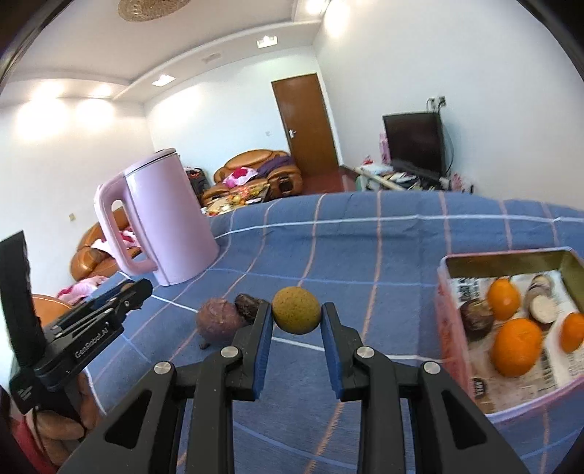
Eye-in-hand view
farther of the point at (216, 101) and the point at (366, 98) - The point at (216, 101)
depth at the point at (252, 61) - 10.0 ft
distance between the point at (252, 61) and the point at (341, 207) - 15.0 ft
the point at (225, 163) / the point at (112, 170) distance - 6.9 ft
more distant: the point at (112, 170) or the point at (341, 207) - The point at (112, 170)
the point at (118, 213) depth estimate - 7.5 ft
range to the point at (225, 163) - 12.2 ft
